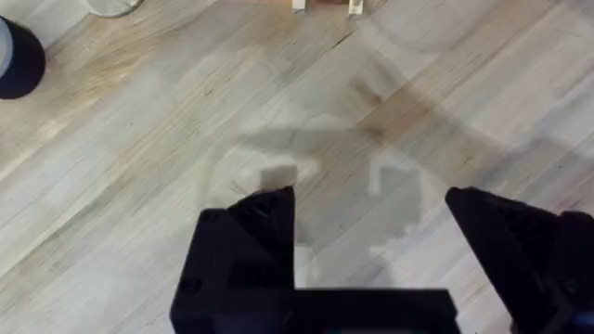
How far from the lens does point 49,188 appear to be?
1.365 ft

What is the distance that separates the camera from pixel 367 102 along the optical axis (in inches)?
16.25

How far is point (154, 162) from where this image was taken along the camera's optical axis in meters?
0.415

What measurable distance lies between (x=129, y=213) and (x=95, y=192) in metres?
0.050

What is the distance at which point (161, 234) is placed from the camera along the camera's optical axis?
414mm

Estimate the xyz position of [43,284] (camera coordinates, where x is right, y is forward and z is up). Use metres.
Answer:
(-0.308, 0.415, -0.140)

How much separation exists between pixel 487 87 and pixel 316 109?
0.210 m

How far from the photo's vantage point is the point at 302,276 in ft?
1.349

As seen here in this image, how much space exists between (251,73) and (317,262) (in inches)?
9.60

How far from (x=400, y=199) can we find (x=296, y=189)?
0.127 metres

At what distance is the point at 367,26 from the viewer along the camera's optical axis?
1.358 feet

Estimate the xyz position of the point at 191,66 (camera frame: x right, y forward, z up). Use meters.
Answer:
(-0.126, 0.416, 0.128)

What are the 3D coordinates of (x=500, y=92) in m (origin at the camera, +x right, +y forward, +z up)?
(0.251, 0.411, 0.095)

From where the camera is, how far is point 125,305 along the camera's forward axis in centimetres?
41.3

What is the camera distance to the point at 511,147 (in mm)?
410

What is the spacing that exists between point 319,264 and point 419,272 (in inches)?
4.79

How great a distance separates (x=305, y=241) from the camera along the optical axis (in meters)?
0.411

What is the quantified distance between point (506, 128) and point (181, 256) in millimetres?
425
